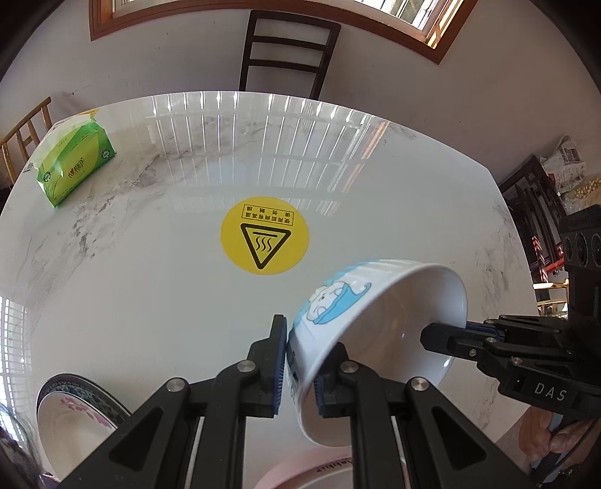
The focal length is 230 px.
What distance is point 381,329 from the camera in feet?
0.48

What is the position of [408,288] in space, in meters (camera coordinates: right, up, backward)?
(0.072, -0.018, -0.136)

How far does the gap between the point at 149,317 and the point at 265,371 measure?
17.7cm

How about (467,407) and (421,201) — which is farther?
(421,201)

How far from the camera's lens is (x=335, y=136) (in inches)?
13.92

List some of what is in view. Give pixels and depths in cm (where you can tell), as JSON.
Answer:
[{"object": "green tissue pack", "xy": [73, 163]}, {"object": "round white marble table", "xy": [150, 285], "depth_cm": 20.3}, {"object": "white bowl", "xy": [379, 327], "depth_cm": 14.8}, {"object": "pink-rimmed dish", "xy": [315, 470]}, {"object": "dark chair", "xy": [287, 56]}, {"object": "yellow hot-surface sticker", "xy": [265, 239], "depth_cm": 25.1}]

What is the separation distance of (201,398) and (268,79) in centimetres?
104.9

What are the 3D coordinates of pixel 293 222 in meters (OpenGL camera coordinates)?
(-0.004, 0.044, -0.267)

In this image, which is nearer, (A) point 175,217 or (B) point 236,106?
(A) point 175,217

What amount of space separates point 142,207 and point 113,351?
0.17 meters

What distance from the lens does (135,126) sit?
280 millimetres

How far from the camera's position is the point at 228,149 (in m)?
0.29

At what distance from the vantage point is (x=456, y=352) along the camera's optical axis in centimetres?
10.6

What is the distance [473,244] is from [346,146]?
0.29 metres

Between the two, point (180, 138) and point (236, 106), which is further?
point (236, 106)

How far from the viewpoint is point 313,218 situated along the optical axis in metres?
0.28

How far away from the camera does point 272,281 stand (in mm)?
234

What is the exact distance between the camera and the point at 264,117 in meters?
0.34
